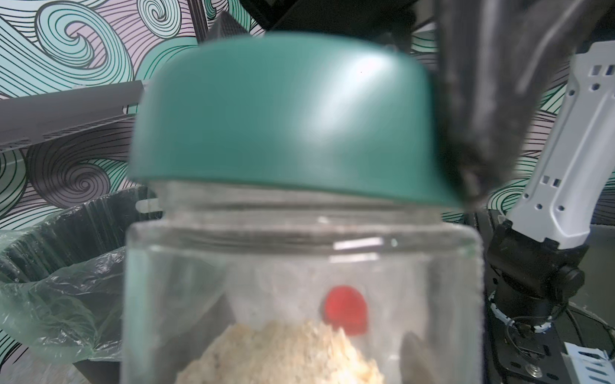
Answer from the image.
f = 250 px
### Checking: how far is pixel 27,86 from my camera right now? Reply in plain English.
Looking through the camera, pixel 27,86 is about 434 mm away.

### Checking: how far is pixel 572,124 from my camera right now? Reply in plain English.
Looking through the camera, pixel 572,124 is about 277 mm away.

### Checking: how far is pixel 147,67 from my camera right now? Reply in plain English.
Looking through the camera, pixel 147,67 is about 626 mm away.

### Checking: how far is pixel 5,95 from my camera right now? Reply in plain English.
Looking through the camera, pixel 5,95 is about 410 mm away.

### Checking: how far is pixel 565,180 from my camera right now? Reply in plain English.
Looking through the camera, pixel 565,180 is about 288 mm away.

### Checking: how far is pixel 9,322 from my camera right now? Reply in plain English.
Looking through the camera, pixel 9,322 is about 203 mm away.

